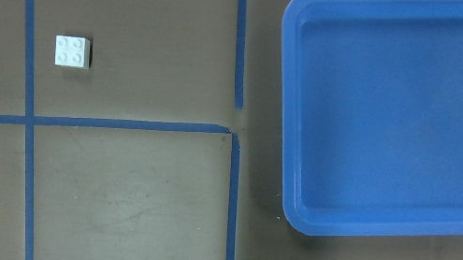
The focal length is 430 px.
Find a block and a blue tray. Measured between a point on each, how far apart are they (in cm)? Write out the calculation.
Block: at (73, 50), depth ≈ 46.3 cm
Blue tray: at (399, 76), depth ≈ 46.8 cm
Offset in the image plane ≈ 35.3 cm
Depth offset = 46.8 - 46.3 = 0.5 cm
Total distance = √(offset in the image plane² + depth offset²) = √(35.3² + 0.5²) = 35.3 cm
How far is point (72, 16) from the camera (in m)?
0.465
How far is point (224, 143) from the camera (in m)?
0.482
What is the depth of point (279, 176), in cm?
48.6
